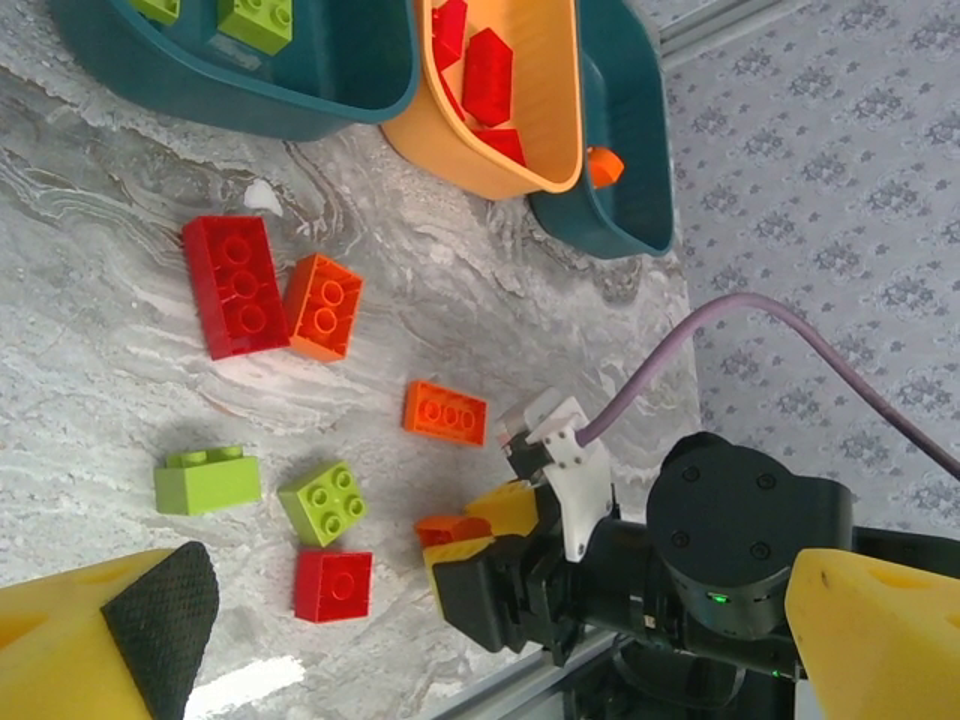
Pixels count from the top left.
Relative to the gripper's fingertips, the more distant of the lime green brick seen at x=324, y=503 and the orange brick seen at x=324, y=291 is the orange brick.
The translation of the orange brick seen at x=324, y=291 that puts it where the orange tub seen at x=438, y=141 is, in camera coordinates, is 57 millimeters right, 96 millimeters up and 44 millimeters forward.
